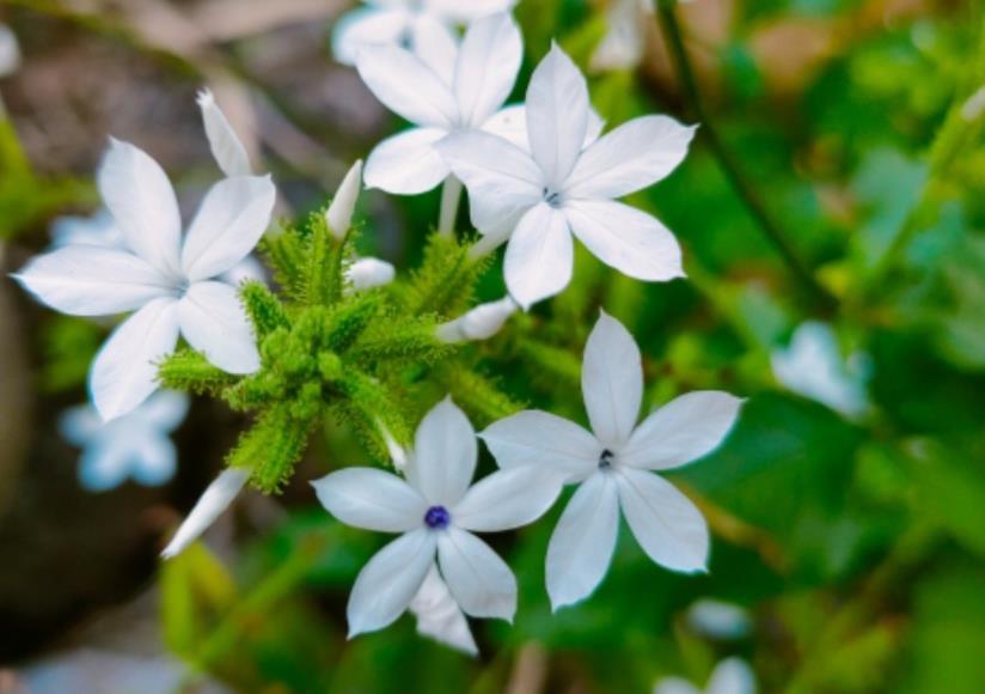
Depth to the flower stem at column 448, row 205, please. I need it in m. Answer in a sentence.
The distance from the camera to the flower stem at column 448, row 205 is 0.137 m.
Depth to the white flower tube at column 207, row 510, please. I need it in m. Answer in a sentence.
The distance from the camera to the white flower tube at column 207, row 510 is 0.122 m.
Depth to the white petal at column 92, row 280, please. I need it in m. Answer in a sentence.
The distance from the camera to the white petal at column 92, row 280 is 0.124 m.
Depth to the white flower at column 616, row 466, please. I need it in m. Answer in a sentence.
The distance from the camera to the white flower at column 616, row 466 is 0.129 m.
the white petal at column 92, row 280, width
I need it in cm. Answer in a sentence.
The span of the white petal at column 92, row 280 from edge to edge is 0.5 cm.
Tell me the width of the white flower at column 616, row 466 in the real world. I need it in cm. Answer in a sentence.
Width-wise, the white flower at column 616, row 466 comes in at 2.0 cm.
